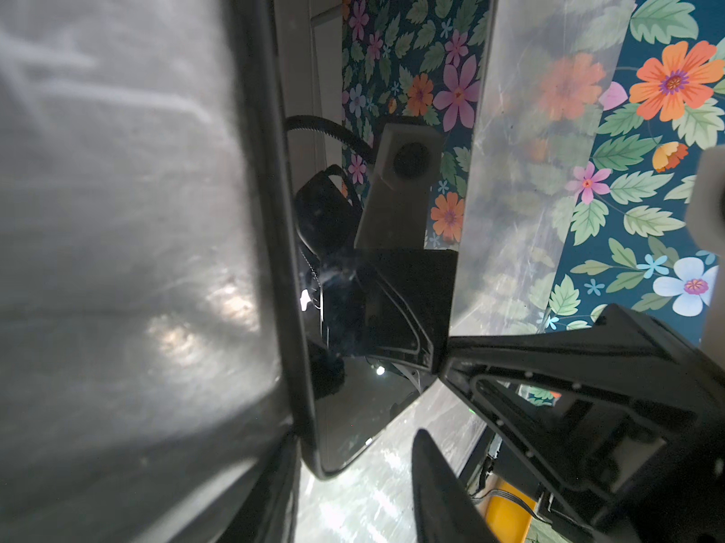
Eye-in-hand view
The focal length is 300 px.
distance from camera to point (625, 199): 49.0 centimetres
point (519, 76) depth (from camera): 15.7 centimetres
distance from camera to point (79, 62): 3.9 centimetres
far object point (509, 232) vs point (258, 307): point (509, 232)
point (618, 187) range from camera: 49.1 centimetres
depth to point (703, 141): 42.1 centimetres
